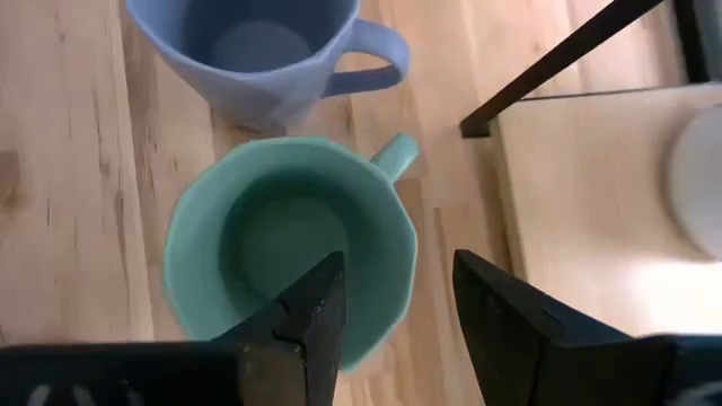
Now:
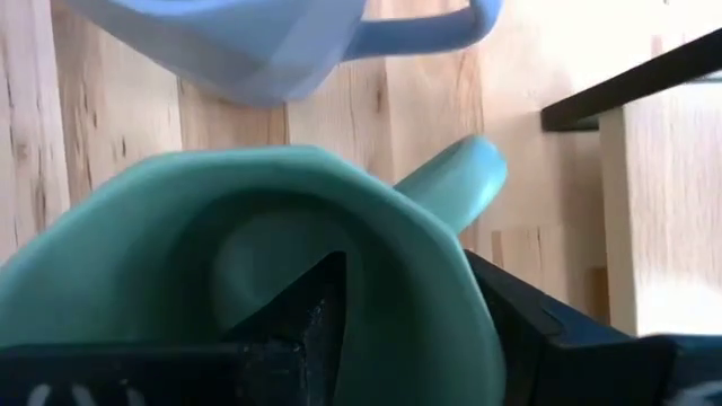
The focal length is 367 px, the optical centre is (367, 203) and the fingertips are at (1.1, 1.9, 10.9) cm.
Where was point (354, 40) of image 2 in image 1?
[327, 85]
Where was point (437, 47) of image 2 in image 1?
[378, 87]
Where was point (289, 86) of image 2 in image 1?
[289, 116]
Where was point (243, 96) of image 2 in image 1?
[259, 122]
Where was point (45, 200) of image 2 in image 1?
[122, 203]
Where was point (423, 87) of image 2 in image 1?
[377, 112]
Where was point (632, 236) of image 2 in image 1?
[515, 206]
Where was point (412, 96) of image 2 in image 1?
[370, 119]
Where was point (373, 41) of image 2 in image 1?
[341, 84]
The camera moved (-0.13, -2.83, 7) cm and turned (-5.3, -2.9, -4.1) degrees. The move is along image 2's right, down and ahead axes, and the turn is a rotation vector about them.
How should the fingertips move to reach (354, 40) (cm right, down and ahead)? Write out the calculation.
In image 1: (327, 85)
Lens distortion: small
Without the rotation = (327, 85) rotated by (5.3, 2.9, 4.1) degrees = (355, 45)
Shift in y = 45 - 40 = 5 px, too small to triangulate
Depth: about 12.7 cm
Right of the camera = (x - centre x) * depth / focal length = (354 - 367) * 12.7 / 367 = -0.4 cm
Down from the camera = (y - centre y) * depth / focal length = (40 - 203) * 12.7 / 367 = -5.6 cm
From the fingertips = (right, down, depth) - fingertips = (-0.4, -5.6, 12.7) - (1.1, 1.9, 10.9) = (-1.5, -7.5, 1.8) cm
Would the fingertips close on that exact spot? no
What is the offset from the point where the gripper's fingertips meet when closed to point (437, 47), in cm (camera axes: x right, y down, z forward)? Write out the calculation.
In image 1: (378, 87)
Lens distortion: small
Without the rotation = (378, 87) rotated by (5.3, 2.9, 4.1) degrees = (407, 50)
Shift in x = 407 - 437 = -30 px
Pixels from centre = 407 - 367 = 40 px
Depth = (focal length * move right - pixels from centre * move ahead) / shift = (367 * (-0.13) - 40 * 7) / (-30) = (-47.71 - 280) / (-30) = -327.71 / (-30) = 10.9 cm
Right of the camera = (x - centre x) * depth / focal length = (437 - 367) * 10.9 / 367 = 2.1 cm
Down from the camera = (y - centre y) * depth / focal length = (47 - 203) * 10.9 / 367 = -4.6 cm
From the fingertips = (right, down, depth) - fingertips = (2.1, -4.6, 10.9) - (1.1, 1.9, 10.9) = (1.0, -6.5, 0.0) cm
Would the fingertips close on that exact spot? no
